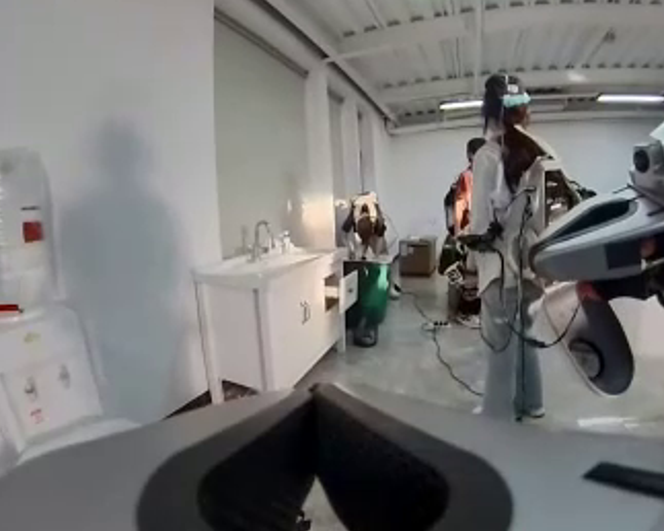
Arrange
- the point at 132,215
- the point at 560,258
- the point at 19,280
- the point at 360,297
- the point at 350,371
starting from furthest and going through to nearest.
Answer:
the point at 360,297 > the point at 350,371 > the point at 132,215 > the point at 19,280 > the point at 560,258

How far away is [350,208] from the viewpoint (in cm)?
340.7

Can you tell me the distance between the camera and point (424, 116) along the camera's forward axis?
4323 millimetres

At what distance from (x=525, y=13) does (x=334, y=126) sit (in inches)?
93.47

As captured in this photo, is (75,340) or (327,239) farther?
(327,239)

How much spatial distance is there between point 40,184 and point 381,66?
389.4 cm

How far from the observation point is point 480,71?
3351 mm

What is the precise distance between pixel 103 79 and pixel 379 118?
4038 mm

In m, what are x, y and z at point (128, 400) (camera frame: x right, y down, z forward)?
(-0.898, 0.633, 1.187)

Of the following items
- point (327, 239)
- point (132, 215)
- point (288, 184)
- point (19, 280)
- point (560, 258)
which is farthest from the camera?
point (327, 239)

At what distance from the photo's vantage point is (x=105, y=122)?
100.7 centimetres

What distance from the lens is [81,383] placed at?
753 mm

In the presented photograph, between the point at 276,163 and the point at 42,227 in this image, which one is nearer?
the point at 42,227

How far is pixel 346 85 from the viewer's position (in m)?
3.565

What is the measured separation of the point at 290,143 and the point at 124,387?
7.763 feet

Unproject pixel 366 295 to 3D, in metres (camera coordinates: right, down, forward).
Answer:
(0.273, 0.232, 2.420)

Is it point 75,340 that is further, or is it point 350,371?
point 350,371

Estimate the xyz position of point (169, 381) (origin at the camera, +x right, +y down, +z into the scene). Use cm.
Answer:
(-80.3, 60.5, 140.8)

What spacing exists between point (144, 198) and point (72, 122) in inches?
17.98

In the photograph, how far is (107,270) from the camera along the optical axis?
1097mm

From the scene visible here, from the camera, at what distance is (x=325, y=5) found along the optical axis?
215.8cm

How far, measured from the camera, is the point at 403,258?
4620mm

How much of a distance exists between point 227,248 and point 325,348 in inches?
37.00
